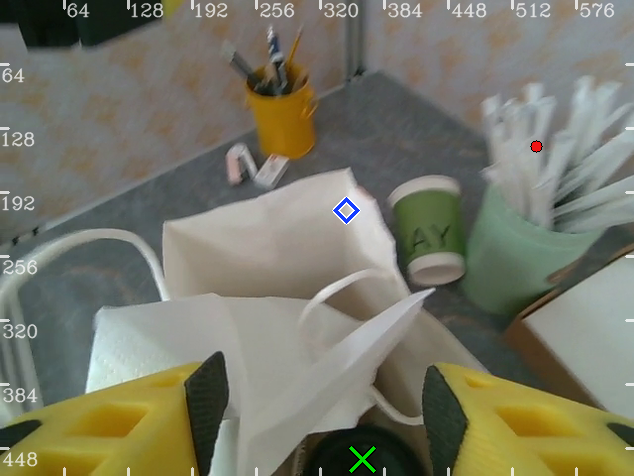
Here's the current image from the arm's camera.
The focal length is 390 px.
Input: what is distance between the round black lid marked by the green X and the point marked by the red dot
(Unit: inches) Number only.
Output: 10.4
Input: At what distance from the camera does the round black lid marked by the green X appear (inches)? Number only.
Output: 10.5
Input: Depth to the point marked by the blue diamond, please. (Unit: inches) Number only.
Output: 9.7
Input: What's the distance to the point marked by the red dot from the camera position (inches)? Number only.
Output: 11.6
